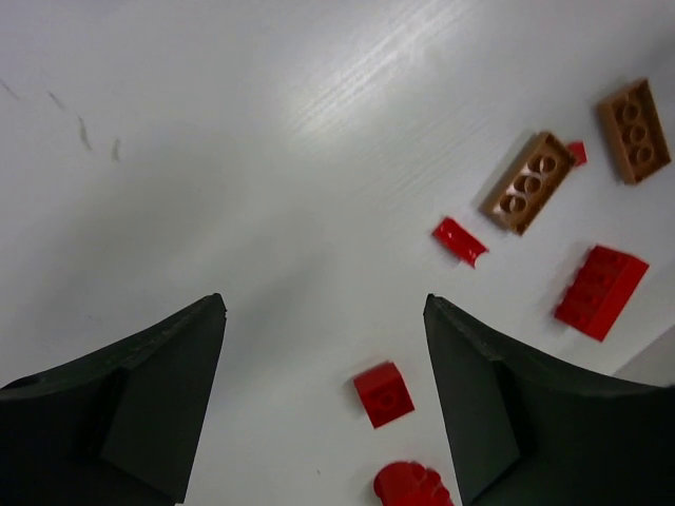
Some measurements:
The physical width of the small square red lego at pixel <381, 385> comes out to 31 millimetres.
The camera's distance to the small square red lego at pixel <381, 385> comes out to 273 millimetres.
